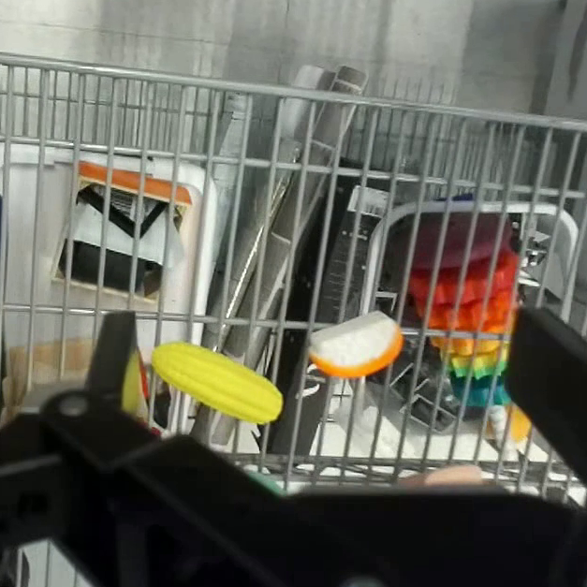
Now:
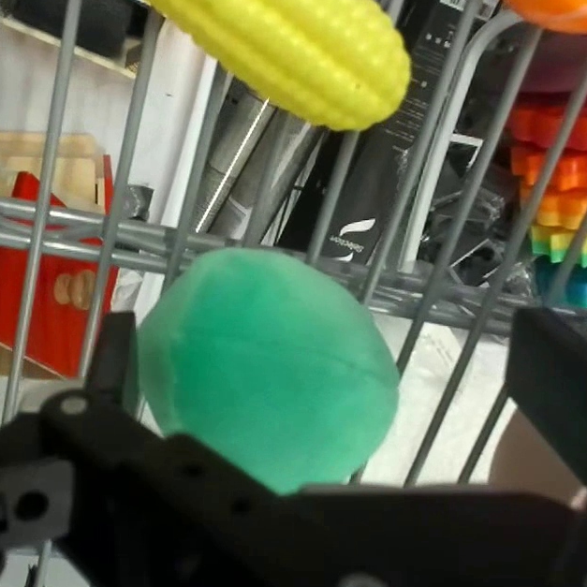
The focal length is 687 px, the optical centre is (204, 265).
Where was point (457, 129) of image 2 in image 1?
[379, 287]
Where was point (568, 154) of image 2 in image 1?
[448, 307]
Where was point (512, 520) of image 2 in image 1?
on the gripper
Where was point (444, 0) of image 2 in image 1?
[350, 208]
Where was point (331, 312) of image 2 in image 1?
hidden
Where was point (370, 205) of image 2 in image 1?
hidden
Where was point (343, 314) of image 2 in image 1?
hidden
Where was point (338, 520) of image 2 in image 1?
on the gripper
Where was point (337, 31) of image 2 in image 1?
[257, 399]
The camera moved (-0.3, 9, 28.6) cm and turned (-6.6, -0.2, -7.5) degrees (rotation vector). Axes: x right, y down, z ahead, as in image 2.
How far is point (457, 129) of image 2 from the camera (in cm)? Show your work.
In image 1: (379, 287)
Lens distortion: small
Corrected for the turn = (379, 287) rotated by (6.6, 0.2, 7.5) degrees = (383, 231)
Disparity in y = 231 − 129 = 102 px
Pixels from centre = 231 − 265 = -34 px
Depth = (focal length × move down − pixels from centre × move ahead) / disparity = (687 × 9 − (-34) × 28.6) / 102 = (6183 − (-972.4)) / 102 = 7155.4 / 102 = 70.2 cm
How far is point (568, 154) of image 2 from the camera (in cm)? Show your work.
In image 1: (448, 307)
Lens distortion: small
Corrected for the turn = (448, 307) rotated by (6.6, 0.2, 7.5) degrees = (448, 260)
Disparity in x = 448 − 568 = -120 px
Pixels from centre = 448 − 204 = 244 px
Depth = (focal length × move right − pixels from centre × move ahead) / disparity = (687 × (-0.3) − 244 × 28.6) / (-120) = (-206.1 − 6978.4) / (-120) = -7184.5 / (-120) = 59.9 cm
